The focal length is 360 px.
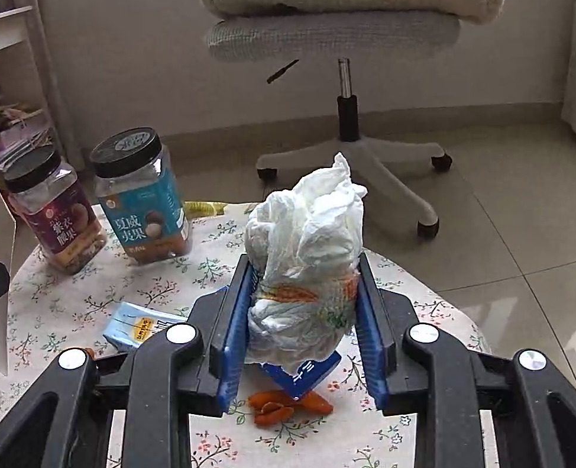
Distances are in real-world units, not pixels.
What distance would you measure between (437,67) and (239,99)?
73.0cm

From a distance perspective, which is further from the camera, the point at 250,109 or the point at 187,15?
the point at 250,109

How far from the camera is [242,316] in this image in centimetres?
9.7

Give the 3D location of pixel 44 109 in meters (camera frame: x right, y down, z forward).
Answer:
(-0.960, -0.439, 1.125)

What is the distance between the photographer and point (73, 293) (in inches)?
17.11

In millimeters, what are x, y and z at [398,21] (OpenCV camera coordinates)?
(178, -336, 494)

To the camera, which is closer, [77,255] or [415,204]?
[77,255]

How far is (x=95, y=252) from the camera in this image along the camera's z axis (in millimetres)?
502

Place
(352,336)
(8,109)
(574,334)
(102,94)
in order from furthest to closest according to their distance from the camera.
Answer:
1. (102,94)
2. (8,109)
3. (574,334)
4. (352,336)

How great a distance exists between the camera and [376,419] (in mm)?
275

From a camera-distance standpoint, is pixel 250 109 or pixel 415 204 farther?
pixel 250 109

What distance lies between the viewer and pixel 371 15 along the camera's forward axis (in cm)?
50.1

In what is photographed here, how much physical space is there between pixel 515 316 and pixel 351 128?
59.2 cm

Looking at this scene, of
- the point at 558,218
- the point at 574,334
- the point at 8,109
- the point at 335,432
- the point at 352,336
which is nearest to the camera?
the point at 335,432

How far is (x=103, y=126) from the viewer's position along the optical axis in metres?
1.295

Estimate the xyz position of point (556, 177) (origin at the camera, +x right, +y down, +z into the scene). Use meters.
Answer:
(0.833, -0.143, 0.899)

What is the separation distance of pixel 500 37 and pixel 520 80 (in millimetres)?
196

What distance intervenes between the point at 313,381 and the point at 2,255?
0.782ft

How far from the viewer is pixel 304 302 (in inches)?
3.95

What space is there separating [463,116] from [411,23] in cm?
85.3

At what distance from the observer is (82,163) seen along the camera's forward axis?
1286mm

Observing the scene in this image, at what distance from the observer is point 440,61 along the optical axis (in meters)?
1.101

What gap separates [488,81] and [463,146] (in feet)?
0.982
